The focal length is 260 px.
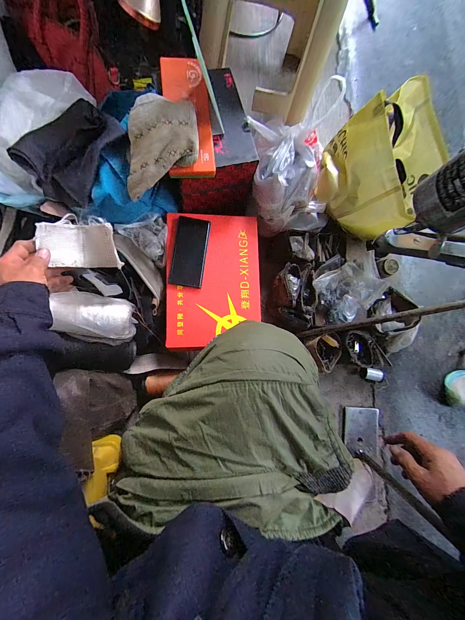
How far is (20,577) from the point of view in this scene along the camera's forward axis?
0.621ft

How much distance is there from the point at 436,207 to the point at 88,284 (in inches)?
21.52

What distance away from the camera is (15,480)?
0.23 m

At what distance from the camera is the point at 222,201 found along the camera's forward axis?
2.032 ft

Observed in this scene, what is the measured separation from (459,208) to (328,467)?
28.3cm

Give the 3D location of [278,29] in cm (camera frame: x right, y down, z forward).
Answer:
(13.5, -81.2, 74.4)

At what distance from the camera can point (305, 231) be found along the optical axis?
2.150 feet

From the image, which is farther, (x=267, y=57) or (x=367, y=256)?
(x=267, y=57)

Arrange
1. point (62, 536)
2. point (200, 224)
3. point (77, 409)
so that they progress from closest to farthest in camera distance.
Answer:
point (62, 536)
point (77, 409)
point (200, 224)

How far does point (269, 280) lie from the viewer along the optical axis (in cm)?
70.0

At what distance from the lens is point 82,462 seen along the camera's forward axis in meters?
0.42

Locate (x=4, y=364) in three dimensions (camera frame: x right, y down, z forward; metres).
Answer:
(-0.254, 0.060, 0.287)

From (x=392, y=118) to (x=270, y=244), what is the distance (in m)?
0.35

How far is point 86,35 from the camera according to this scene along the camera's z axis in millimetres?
524

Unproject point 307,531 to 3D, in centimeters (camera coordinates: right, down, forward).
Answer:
(8.0, 23.7, 27.5)

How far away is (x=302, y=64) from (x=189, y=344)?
2.158ft

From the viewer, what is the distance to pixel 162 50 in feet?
1.97

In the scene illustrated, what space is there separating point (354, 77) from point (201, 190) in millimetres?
632

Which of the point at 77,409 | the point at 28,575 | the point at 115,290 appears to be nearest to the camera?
the point at 28,575

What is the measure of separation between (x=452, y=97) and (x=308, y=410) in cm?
99.4

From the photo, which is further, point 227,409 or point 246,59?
point 246,59

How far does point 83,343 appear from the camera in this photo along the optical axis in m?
0.50
